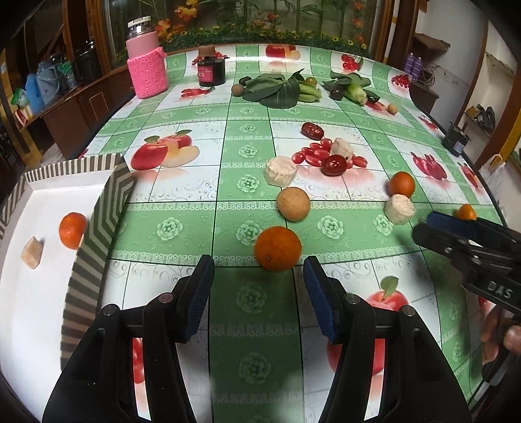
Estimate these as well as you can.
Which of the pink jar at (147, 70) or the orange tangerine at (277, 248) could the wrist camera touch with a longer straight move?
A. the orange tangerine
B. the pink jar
B. the pink jar
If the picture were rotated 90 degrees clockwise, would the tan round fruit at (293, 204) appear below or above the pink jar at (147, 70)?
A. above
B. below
B. below
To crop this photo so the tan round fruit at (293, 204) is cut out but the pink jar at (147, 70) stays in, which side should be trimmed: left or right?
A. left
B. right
B. right
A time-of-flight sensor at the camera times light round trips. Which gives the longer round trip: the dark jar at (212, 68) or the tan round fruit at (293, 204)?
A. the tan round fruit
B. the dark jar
B. the dark jar
